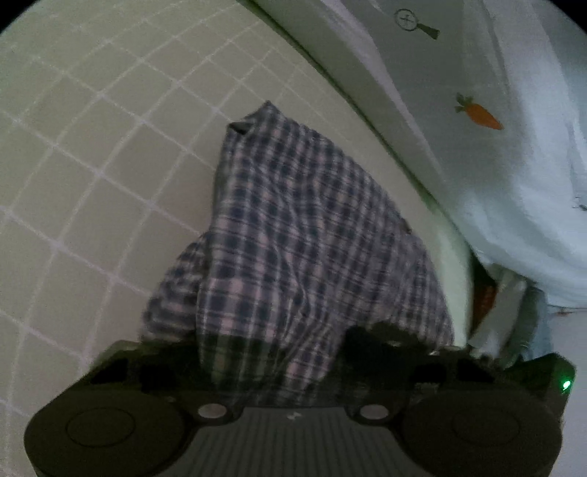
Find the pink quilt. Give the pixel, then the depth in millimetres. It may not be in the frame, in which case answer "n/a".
n/a
In this picture, how far from the camera is the point at column 339, row 61?
Close to 262 millimetres.
Locate the pale green bedsheet with one point. It may not be in the frame, in which case answer "n/a".
column 92, row 154
Find the white quilt and give the pixel. It may not be in the frame, in which case answer "n/a".
column 514, row 147
